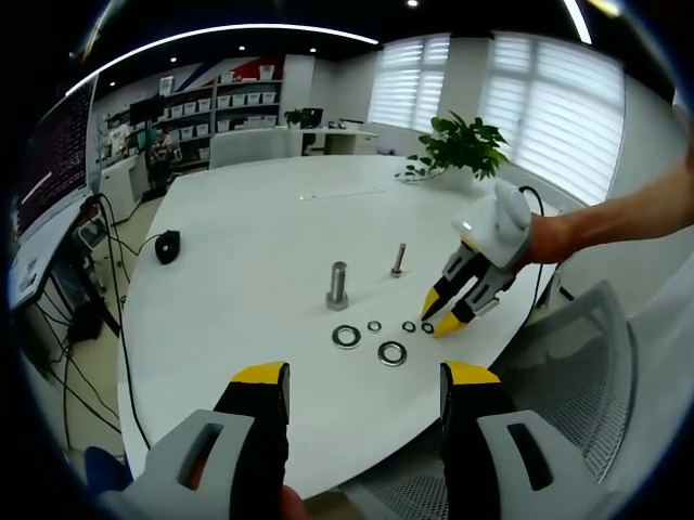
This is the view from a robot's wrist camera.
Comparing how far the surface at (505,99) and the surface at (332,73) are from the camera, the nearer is the surface at (505,99).
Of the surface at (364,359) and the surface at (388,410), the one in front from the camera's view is the surface at (388,410).
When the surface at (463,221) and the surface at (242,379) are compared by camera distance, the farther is the surface at (463,221).
